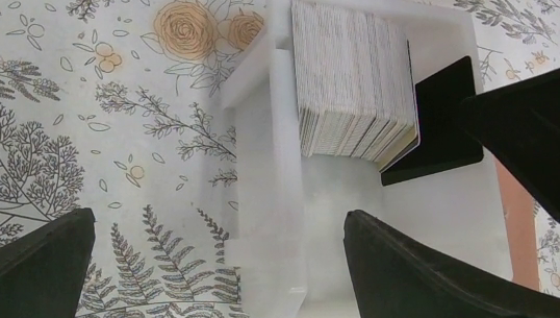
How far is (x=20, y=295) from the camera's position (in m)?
0.090

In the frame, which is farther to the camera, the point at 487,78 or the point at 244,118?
the point at 487,78

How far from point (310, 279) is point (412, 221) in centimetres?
7.5

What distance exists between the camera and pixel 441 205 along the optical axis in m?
0.267

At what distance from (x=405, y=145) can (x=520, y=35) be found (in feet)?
0.752

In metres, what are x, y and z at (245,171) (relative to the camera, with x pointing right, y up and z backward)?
(-0.021, -0.007, -0.254)

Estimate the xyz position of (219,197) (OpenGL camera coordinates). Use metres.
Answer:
(-0.035, -0.022, -0.252)

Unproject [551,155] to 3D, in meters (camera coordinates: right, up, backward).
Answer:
(0.102, 0.001, -0.182)

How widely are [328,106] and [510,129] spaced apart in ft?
0.247

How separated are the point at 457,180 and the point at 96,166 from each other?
196 millimetres

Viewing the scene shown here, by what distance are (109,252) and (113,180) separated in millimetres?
38

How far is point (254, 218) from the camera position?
23.9 centimetres

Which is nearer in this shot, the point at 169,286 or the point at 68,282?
the point at 68,282

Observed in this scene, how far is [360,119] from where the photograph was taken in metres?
0.213

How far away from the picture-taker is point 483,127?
20.9cm

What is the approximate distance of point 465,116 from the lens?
0.217m

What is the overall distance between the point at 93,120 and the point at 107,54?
0.130 feet

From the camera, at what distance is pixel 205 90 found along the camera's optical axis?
0.863 feet

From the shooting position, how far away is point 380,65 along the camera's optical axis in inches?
8.56

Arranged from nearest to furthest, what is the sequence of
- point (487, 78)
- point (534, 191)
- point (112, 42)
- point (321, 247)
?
point (534, 191) → point (112, 42) → point (321, 247) → point (487, 78)

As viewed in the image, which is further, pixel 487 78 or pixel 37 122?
pixel 487 78

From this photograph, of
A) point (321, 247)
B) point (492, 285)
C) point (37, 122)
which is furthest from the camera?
point (321, 247)

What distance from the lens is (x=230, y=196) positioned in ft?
0.840
